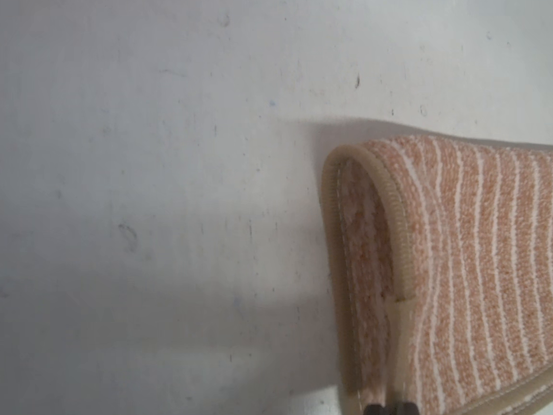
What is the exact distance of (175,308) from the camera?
0.370 feet

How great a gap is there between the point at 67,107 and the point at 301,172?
7.3 cm

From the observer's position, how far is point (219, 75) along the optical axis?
12.7 cm

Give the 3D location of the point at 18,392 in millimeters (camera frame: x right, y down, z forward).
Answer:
(-65, 46, 103)

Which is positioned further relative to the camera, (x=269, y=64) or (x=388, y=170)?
(x=269, y=64)

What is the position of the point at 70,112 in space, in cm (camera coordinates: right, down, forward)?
(-5.8, -2.6, 11.5)

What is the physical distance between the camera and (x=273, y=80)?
5.18 inches

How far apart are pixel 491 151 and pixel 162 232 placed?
0.132 meters

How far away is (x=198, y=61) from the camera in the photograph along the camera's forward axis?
0.126 metres

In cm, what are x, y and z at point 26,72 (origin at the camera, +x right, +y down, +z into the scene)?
(-6.8, -3.6, 11.5)

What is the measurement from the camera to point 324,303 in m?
0.123

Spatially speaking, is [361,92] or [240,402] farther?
[361,92]

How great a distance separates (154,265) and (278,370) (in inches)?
2.09

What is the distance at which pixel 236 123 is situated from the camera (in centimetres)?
12.6

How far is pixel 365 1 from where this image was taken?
0.485 ft

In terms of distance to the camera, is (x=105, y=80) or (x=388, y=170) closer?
(x=388, y=170)

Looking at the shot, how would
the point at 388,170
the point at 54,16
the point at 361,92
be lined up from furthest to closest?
the point at 361,92, the point at 54,16, the point at 388,170

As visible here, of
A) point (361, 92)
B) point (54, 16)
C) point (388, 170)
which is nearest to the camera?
point (388, 170)

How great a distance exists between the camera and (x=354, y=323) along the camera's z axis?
0.393 ft

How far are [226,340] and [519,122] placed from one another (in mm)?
188

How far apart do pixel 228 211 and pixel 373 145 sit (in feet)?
0.181

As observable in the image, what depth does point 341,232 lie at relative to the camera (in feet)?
0.408

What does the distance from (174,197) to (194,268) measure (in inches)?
0.90
